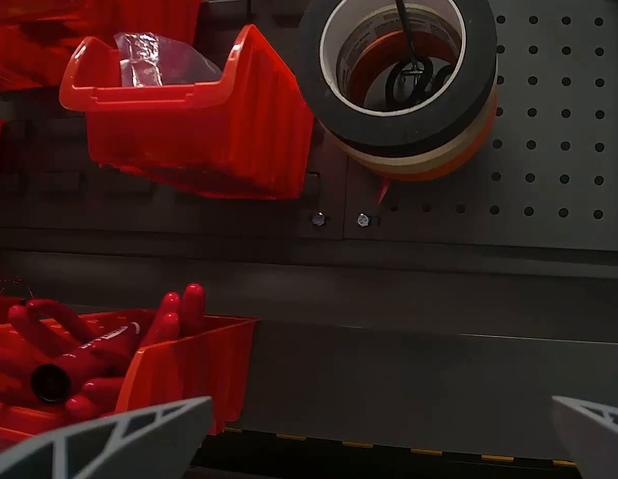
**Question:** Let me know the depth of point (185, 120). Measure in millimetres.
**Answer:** 260 millimetres.

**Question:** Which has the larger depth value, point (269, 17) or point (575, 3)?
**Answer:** Point (269, 17).

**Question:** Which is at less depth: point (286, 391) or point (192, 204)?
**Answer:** Point (286, 391).

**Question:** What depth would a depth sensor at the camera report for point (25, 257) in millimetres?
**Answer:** 480 millimetres.

